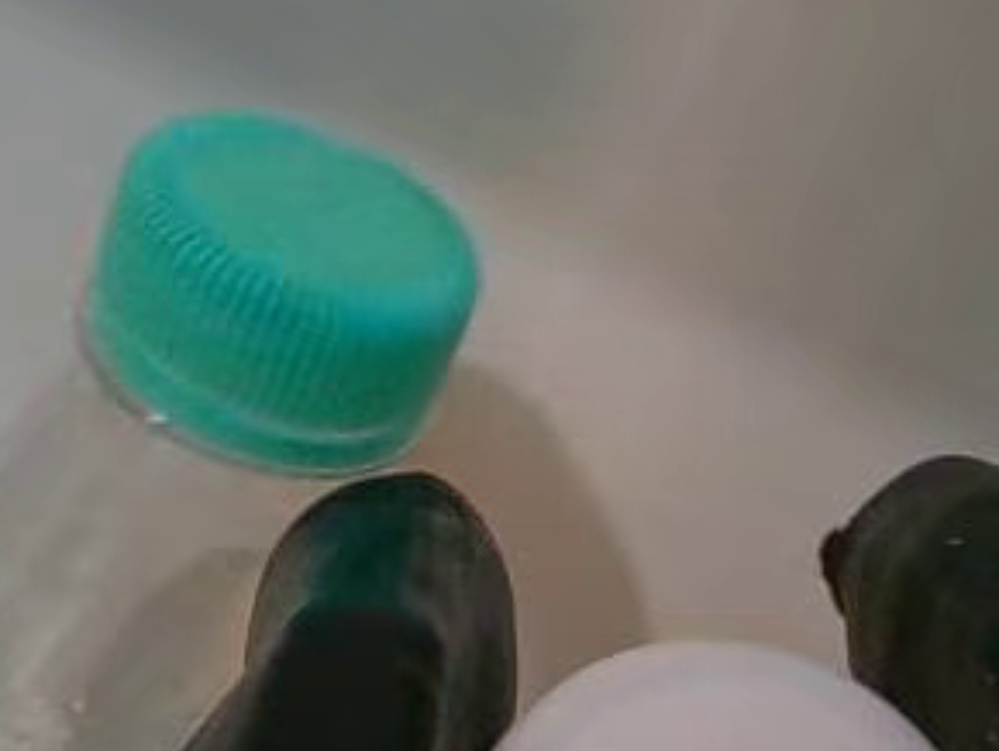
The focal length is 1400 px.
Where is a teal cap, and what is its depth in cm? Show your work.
Location: (287, 287)
Endpoints: (107, 224), (445, 364)
Size in the image = √((445 - 107)² + (364 - 224)²) = 366 px
True size ≈ 2.7 cm
Depth = focal length × true size / size in the image = 1400 × 2.7 / 366 = 10.3 cm
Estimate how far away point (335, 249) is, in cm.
10.5
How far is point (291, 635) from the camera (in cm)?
7.8
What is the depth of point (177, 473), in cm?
11.8
